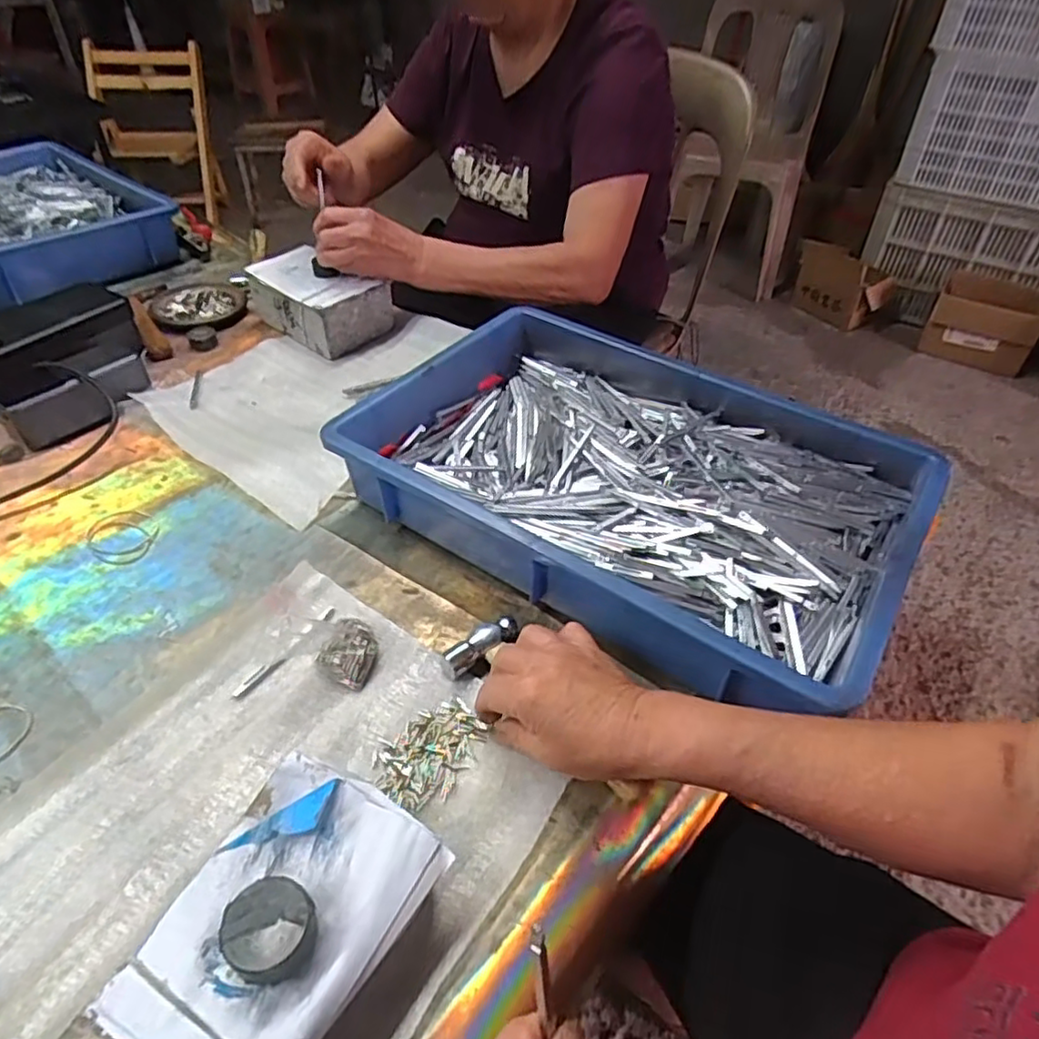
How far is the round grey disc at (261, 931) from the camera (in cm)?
29.9
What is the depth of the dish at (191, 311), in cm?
82.3
